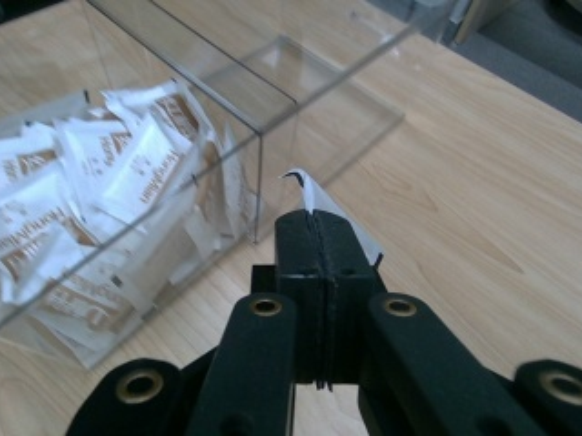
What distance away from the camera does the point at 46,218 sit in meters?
0.191

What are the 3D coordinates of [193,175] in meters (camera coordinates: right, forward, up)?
(-0.053, 0.212, 0.023)

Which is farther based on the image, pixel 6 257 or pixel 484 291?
pixel 484 291

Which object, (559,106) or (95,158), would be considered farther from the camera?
(559,106)

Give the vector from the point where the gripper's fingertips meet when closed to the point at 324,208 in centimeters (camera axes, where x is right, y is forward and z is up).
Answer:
(0.6, 1.7, 1.2)

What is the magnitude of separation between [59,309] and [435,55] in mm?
401

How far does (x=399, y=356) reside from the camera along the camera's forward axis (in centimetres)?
6.1

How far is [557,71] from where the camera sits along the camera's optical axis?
1.409 metres

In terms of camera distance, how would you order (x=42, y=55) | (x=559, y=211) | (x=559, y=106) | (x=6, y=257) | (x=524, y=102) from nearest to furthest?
(x=6, y=257) → (x=559, y=211) → (x=42, y=55) → (x=524, y=102) → (x=559, y=106)

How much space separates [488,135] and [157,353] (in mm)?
321

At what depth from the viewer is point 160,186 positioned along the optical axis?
22.4 centimetres

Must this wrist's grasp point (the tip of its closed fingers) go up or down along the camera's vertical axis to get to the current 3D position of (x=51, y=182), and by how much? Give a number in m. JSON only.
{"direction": "up", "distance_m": 0.027}

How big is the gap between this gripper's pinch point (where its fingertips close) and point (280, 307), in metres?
0.040

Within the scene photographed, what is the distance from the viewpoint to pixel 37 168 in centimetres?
21.4

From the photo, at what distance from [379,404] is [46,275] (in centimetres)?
17.0

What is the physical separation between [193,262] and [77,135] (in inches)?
3.94

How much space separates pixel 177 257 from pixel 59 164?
7.7cm

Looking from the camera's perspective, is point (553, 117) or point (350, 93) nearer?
point (350, 93)

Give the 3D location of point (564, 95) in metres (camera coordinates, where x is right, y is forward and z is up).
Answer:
(0.908, 1.344, 0.409)

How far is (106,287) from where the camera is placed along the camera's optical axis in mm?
190

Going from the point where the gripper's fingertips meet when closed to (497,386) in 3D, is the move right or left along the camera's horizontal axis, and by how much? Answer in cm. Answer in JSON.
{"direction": "right", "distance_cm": 2.4}

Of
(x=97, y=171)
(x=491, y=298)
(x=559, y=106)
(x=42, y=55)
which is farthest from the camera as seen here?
(x=559, y=106)

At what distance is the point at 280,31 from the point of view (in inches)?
15.65

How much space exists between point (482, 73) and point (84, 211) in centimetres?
38.7

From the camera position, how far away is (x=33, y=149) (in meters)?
0.220

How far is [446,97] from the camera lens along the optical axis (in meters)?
0.376

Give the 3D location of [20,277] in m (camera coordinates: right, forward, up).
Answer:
(-0.126, 0.177, -0.028)
